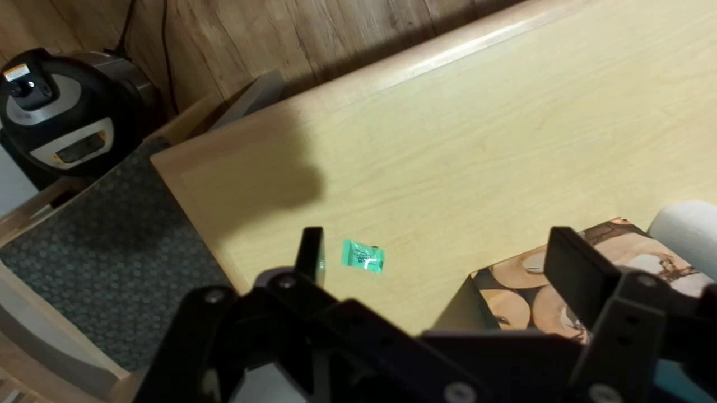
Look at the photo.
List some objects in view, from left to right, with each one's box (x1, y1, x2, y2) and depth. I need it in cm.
- black rice cooker: [0, 49, 164, 176]; 88.2 cm
- wooden chair: [0, 73, 283, 401]; 94.3 cm
- green candy packet: [342, 240, 385, 273]; 50.2 cm
- white paper roll: [648, 200, 717, 280]; 49.8 cm

